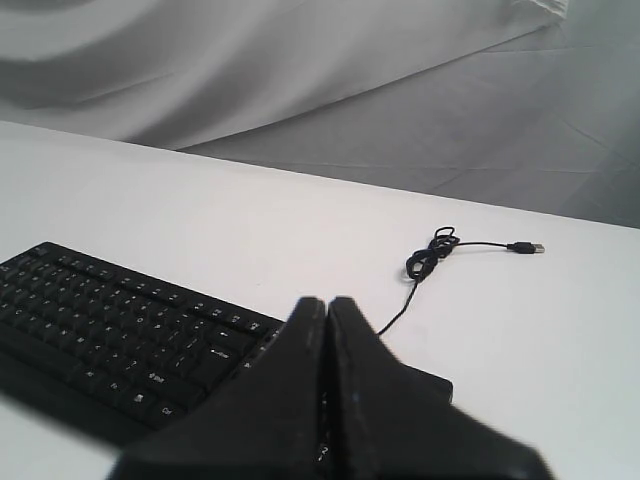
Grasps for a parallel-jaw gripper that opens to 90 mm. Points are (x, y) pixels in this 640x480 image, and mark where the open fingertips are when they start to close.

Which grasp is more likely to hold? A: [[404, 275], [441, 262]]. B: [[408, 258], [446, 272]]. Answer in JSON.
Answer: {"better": "B", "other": "too_narrow"}

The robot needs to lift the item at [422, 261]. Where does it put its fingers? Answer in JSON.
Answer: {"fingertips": [[404, 257], [450, 276]]}

